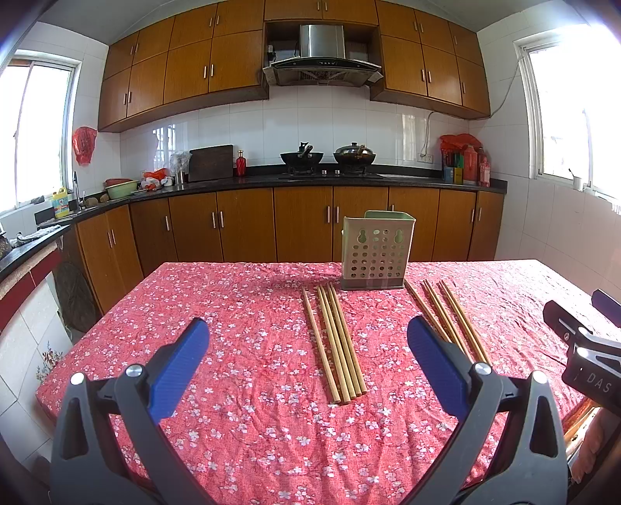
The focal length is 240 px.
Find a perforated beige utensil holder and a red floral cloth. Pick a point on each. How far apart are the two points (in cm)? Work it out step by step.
Perforated beige utensil holder: pixel (378, 239), depth ~ 40.5 cm
Red floral cloth: pixel (255, 427), depth ~ 18.5 cm
Gap across the image ~ 26.1 cm
Depth gap = 40.5 - 18.5 = 22.0 cm
Total distance = sqrt(gap across the image**2 + depth gap**2) = sqrt(26.1**2 + 22.0**2) = 34.1 cm
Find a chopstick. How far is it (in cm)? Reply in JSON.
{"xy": [315, 330], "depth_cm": 32.8}
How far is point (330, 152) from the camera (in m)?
1.854
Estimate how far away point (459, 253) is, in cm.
163.4
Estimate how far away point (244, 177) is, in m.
1.704
